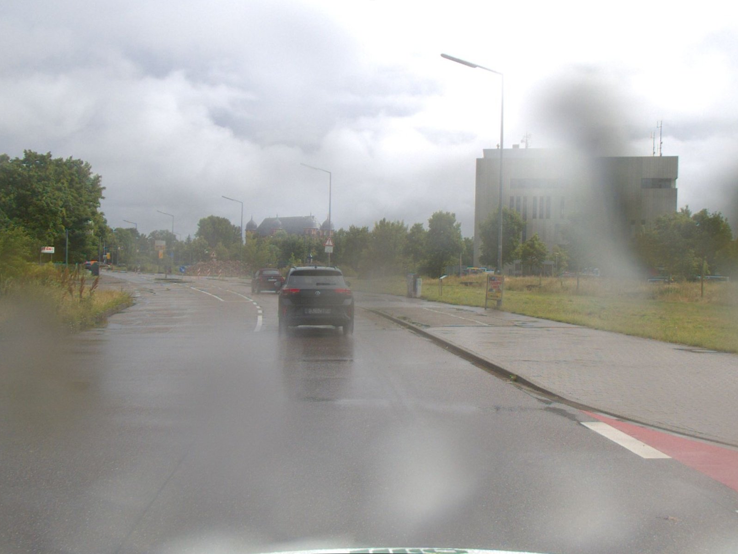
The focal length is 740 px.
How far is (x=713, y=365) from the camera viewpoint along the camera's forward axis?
11.3 meters

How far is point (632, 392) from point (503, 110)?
1964 cm

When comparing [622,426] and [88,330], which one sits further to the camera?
[88,330]

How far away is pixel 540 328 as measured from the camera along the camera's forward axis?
18251 mm

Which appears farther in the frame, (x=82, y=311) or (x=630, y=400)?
(x=82, y=311)

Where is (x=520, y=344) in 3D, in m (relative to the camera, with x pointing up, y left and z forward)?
(-1.23, -2.89, 14.20)

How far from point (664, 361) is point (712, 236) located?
3049cm

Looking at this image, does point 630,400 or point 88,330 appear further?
point 88,330

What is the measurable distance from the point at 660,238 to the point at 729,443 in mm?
61063

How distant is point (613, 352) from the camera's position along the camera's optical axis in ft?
42.9

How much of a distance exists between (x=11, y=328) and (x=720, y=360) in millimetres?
13088

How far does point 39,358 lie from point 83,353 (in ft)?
21.7

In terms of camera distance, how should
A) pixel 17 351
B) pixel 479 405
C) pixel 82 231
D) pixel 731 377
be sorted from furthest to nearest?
pixel 82 231 > pixel 17 351 > pixel 731 377 > pixel 479 405

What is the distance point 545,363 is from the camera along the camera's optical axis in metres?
11.8

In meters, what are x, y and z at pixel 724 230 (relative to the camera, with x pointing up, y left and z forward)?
(2.30, -18.32, 38.38)

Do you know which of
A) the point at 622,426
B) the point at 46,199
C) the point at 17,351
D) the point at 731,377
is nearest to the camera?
the point at 622,426

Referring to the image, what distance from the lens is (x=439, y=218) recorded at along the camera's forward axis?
72.6 meters

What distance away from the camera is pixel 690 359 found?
1217cm

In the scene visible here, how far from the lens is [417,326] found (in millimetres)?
19563

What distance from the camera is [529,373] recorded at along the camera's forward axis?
1067 cm

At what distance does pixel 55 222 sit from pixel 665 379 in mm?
61546

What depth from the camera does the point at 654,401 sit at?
867 centimetres

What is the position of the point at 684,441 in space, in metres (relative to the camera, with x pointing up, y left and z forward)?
(-1.44, -2.90, 6.85)
